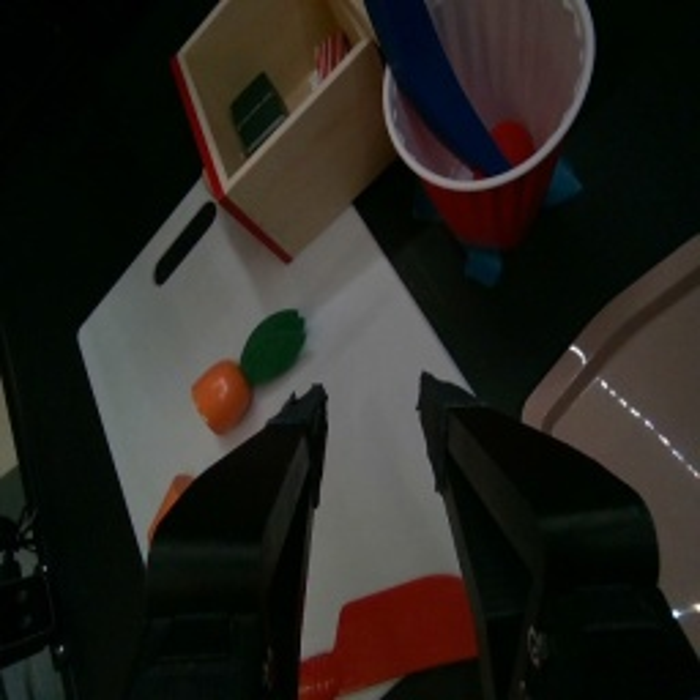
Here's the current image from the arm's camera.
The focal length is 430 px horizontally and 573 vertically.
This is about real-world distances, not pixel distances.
d(the point at (624, 280), the point at (66, 315))	522 millimetres
extra camera distance the point at (354, 179) compared to the point at (668, 534)	95 millimetres
distance from camera to the point at (66, 315)	464 millimetres
farther one between the point at (250, 36) and the point at (624, 280)	The point at (250, 36)
